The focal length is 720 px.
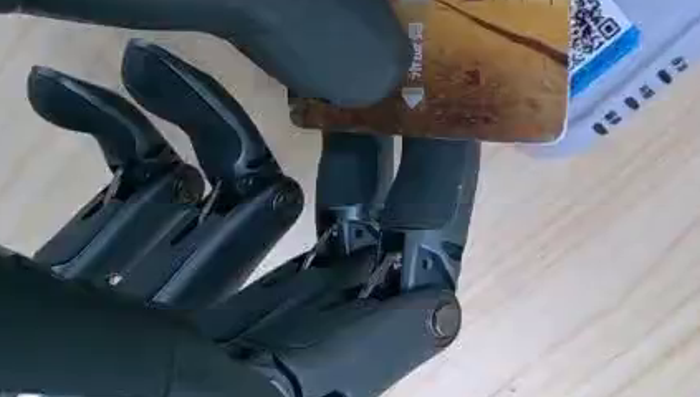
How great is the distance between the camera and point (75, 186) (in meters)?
0.193

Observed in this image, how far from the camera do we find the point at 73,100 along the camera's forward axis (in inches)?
5.92

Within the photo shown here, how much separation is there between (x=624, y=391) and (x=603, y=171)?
2.39 inches

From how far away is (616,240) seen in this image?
166 mm

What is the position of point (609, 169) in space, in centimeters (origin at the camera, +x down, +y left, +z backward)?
(-0.7, -6.0, -16.0)

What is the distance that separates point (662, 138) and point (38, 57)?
0.496 ft

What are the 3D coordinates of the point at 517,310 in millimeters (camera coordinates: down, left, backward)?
(28, -42, -179)

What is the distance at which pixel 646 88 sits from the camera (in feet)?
0.483

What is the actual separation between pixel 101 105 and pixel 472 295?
0.319 ft

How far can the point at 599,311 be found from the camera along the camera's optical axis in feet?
0.571

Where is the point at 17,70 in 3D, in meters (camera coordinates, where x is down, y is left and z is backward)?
(-0.032, 0.083, -0.183)

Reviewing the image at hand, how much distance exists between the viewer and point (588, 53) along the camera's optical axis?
0.481 ft

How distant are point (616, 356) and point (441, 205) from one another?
0.257 ft

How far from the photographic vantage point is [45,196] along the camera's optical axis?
196 millimetres

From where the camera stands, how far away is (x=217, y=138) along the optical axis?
150mm

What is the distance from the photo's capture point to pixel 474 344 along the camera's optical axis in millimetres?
185
